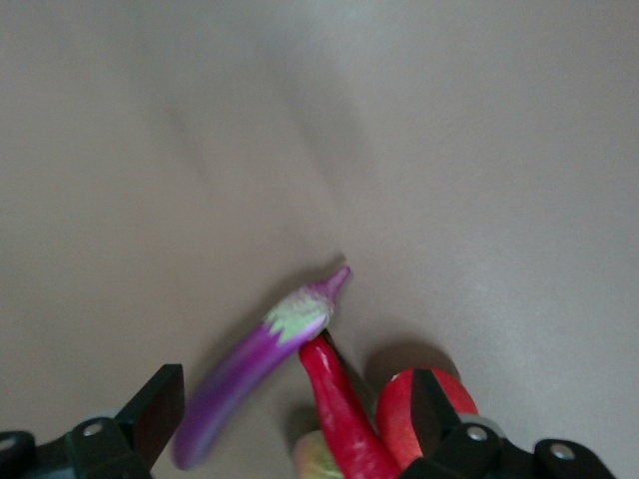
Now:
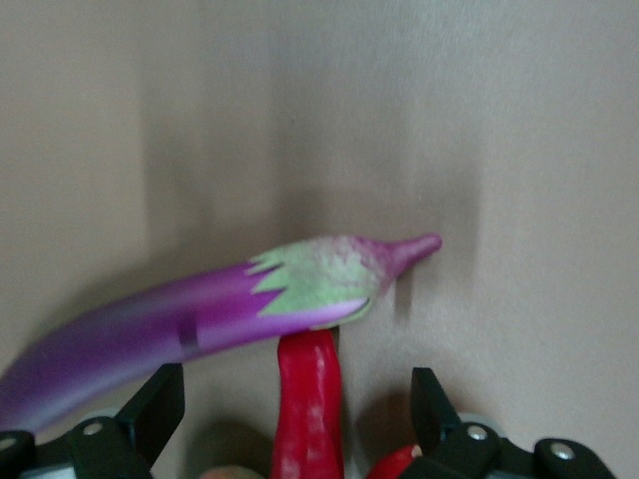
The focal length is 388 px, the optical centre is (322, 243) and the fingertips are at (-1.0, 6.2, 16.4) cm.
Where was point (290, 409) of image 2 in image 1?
[318, 388]
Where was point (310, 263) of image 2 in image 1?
[288, 310]
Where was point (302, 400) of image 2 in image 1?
[322, 380]
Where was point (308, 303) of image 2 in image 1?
[297, 329]
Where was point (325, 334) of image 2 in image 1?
[318, 339]
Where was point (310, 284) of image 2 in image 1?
[293, 320]
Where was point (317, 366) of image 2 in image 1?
[321, 358]
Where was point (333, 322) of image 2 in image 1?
[317, 331]
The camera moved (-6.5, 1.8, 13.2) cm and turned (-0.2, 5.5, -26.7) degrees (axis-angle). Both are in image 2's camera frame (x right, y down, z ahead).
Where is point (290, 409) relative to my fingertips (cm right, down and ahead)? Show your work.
In image 1: (318, 388)
Lens distortion: small
Corrected for the turn = (318, 388) rotated by (0.2, -5.5, 26.7) degrees = (217, 362)
Disparity in x = 217 - 290 = -73 px
Pixels from centre = 217 - 322 = -105 px
Depth = (focal length * move right - pixels from centre * move ahead) / disparity = (388 * (-6.5) - (-105) * 13.2) / (-73) = (-2522 - (-1386)) / (-73) = -1136 / (-73) = 15.6 cm
Right of the camera = (x - centre x) * depth / focal length = (290 - 322) * 15.6 / 388 = -1.3 cm
Down from the camera = (y - centre y) * depth / focal length = (409 - 243) * 15.6 / 388 = 6.7 cm
From the fingertips = (right, down, depth) - fingertips = (-1.3, 6.7, 15.6) - (-1.0, 6.2, 16.4) = (-0.3, 0.5, -0.8) cm
Is that point where the fingertips would close? yes
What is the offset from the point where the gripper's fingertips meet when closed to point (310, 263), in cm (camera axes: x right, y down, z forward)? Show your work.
In image 1: (288, 310)
Lens distortion: small
Corrected for the turn = (288, 310) rotated by (0.2, -5.5, 26.7) degrees = (225, 278)
Disparity in x = 225 - 310 = -85 px
Pixels from centre = 225 - 322 = -97 px
Depth = (focal length * move right - pixels from centre * move ahead) / disparity = (388 * (-6.5) - (-97) * 13.2) / (-85) = (-2522 - (-1280.4)) / (-85) = -1241.6 / (-85) = 14.6 cm
Right of the camera = (x - centre x) * depth / focal length = (310 - 322) * 14.6 / 388 = -0.5 cm
Down from the camera = (y - centre y) * depth / focal length = (263 - 243) * 14.6 / 388 = 0.8 cm
From the fingertips = (right, down, depth) - fingertips = (-0.5, 0.8, 14.6) - (-1.0, 6.2, 16.4) = (0.5, -5.4, -1.8) cm
Is that point where the fingertips would close? no
